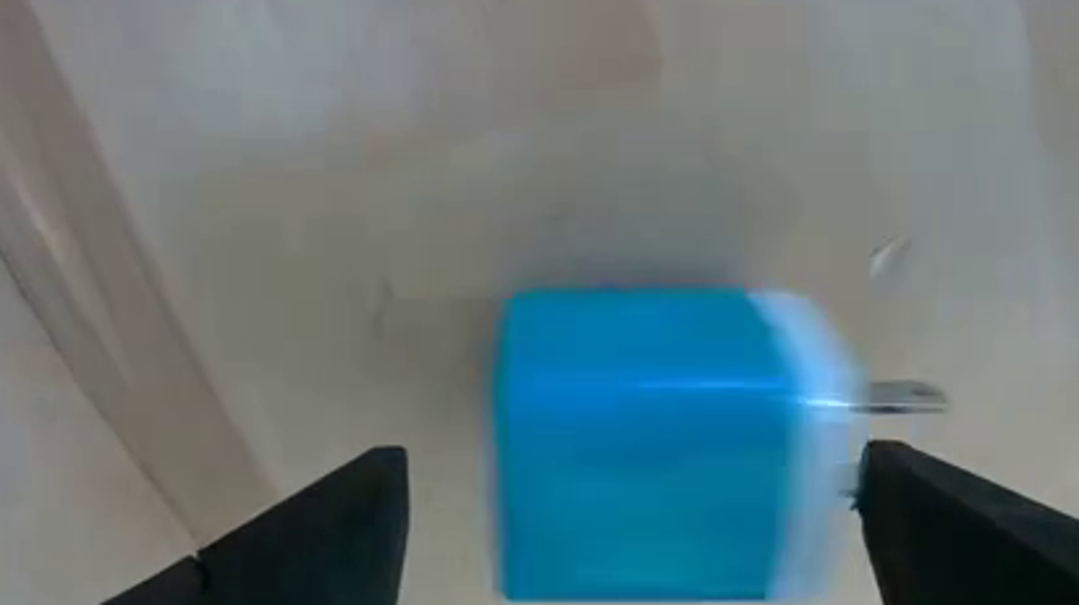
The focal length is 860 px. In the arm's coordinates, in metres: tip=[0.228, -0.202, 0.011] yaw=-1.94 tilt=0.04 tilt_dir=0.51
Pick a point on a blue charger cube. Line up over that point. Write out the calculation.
Blue charger cube: at (640, 446)
Spot straight below the gripper: (657, 496)
Gap right in the image: about -0.002 m
Gap up in the image: about 0.012 m
Image right, in the arm's axes = (cos(yaw), sin(yaw)) = (cos(-1.94), sin(-1.94)) = (-0.361, -0.933)
Image up, in the arm's axes = (-sin(yaw), cos(yaw)) = (0.933, -0.361)
Move = gap right * image right + gap up * image up = -0.002 * (-0.361, -0.933) + 0.012 * (0.933, -0.361) = (0.012, -0.002) m
New position = tip + move = (0.228, -0.202) + (0.012, -0.002) = (0.240, -0.204) m
Length of the move = sqrt(0.012^2 + (-0.002)^2) = 0.012 m
Lined up before the move (within 0.02 m)? 0.012 < 0.02, so yes
